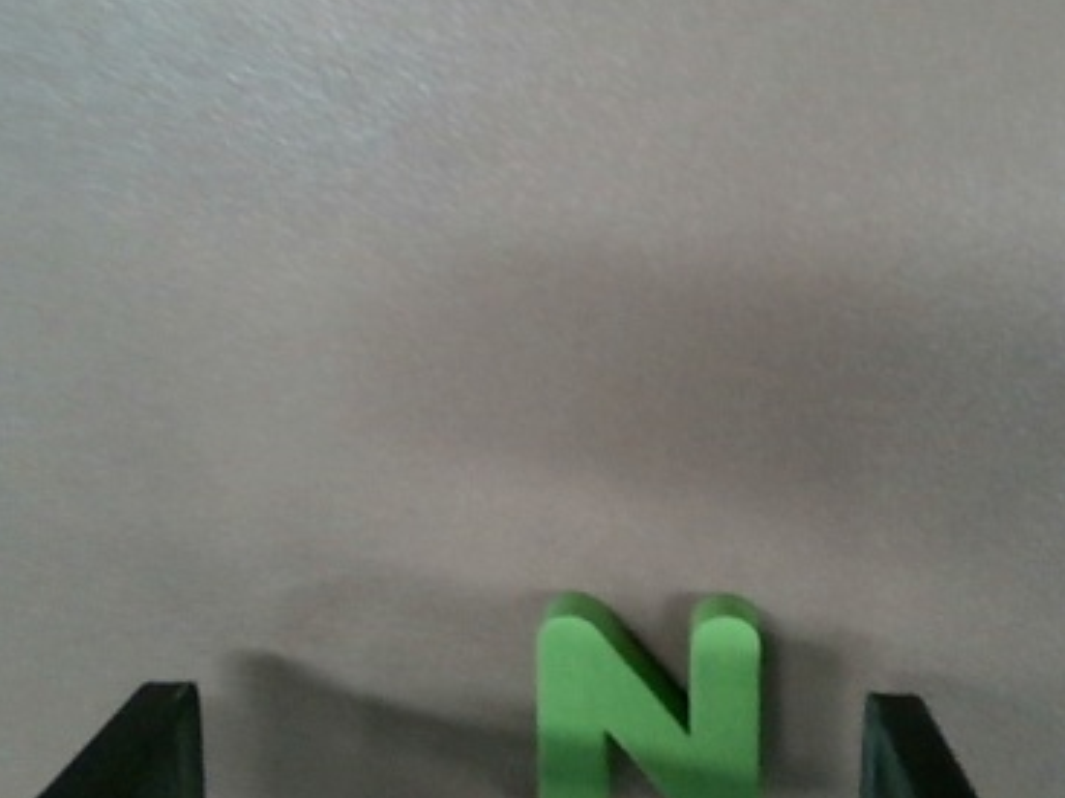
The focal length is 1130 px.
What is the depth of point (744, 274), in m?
0.15
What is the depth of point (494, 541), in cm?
15.6
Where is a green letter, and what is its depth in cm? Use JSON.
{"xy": [605, 692], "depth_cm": 15.0}
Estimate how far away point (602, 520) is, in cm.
15.5
